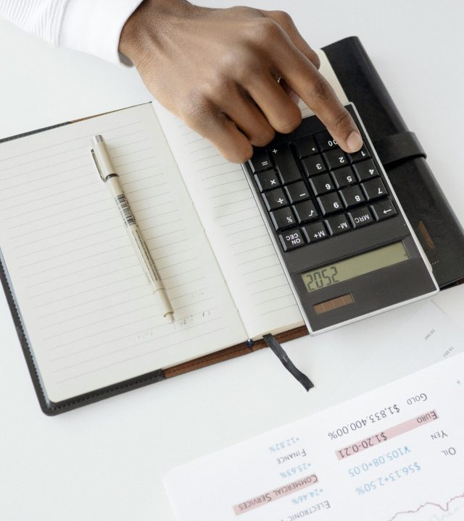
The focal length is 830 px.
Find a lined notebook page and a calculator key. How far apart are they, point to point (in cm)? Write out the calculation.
Lined notebook page: pixel (238, 223), depth ≈ 59.6 cm
Calculator key: pixel (286, 164), depth ≈ 59.8 cm
Offset across the image ≈ 5.5 cm
Depth offset = 59.8 - 59.6 = 0.2 cm
Distance = sqrt(offset across the image^2 + depth offset^2) = sqrt(5.5^2 + 0.2^2) = 5.5 cm
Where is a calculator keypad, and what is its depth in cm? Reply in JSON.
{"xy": [319, 189], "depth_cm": 59.4}
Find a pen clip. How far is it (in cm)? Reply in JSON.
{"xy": [97, 164], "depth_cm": 60.5}
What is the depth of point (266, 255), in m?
0.59
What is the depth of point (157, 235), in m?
0.59
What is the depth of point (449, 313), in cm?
60.4
